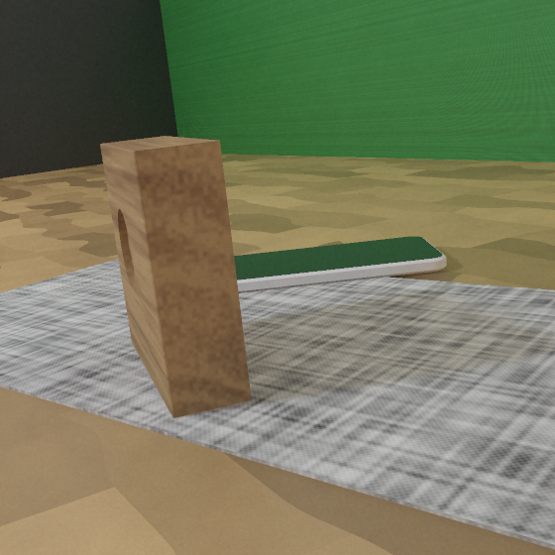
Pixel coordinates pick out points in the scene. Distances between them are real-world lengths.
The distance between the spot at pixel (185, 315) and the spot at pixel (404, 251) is 0.235 m.
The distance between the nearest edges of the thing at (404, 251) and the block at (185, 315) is 0.066 m.
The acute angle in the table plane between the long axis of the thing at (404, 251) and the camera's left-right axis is 2 degrees.
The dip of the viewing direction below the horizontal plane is 14 degrees.
